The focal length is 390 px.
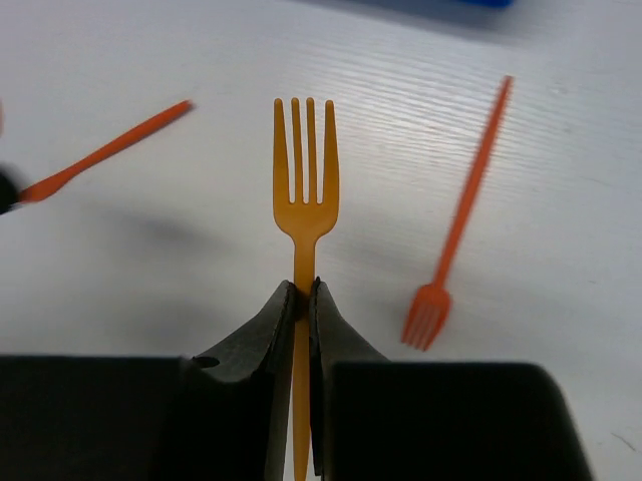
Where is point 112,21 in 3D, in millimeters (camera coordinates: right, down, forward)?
(-157, -170, 293)

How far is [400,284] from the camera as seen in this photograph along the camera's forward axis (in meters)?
0.260

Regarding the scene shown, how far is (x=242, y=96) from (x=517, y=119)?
0.589ft

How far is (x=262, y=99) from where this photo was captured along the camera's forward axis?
27.1cm

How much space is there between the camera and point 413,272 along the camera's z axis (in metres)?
0.257

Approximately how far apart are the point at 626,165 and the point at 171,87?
0.300 meters

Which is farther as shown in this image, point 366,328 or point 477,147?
point 366,328

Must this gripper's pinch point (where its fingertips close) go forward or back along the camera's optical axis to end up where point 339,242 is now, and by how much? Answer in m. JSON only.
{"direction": "forward", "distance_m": 0.118}

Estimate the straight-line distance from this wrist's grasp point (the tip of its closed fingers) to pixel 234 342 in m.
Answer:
0.063

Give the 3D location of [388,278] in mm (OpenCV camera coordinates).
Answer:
(45, 21, 262)

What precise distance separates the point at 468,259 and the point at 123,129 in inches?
10.63

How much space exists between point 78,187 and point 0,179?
0.203 metres

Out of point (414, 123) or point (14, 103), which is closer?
point (414, 123)

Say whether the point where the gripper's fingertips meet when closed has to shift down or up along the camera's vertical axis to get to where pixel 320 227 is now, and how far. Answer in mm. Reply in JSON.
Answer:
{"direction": "up", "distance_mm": 23}

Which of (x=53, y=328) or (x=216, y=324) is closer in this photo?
(x=216, y=324)

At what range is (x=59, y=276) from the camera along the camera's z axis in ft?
1.091

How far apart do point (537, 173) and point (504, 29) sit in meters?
0.087

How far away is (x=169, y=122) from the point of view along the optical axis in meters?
0.290

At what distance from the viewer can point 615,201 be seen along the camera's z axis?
224 millimetres

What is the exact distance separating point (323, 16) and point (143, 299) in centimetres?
24.7

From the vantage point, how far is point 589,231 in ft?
0.753

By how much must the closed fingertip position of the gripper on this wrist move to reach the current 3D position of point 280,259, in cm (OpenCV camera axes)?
(-2.3, -0.8, 13.0)

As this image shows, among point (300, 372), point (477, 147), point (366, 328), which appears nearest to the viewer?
point (300, 372)

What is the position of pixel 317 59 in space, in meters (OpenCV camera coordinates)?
(-0.003, -0.124, 0.258)

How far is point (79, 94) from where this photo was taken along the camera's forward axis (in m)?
0.307

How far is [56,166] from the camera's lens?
32.0 centimetres

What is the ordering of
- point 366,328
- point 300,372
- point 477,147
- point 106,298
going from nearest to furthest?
point 300,372
point 477,147
point 366,328
point 106,298
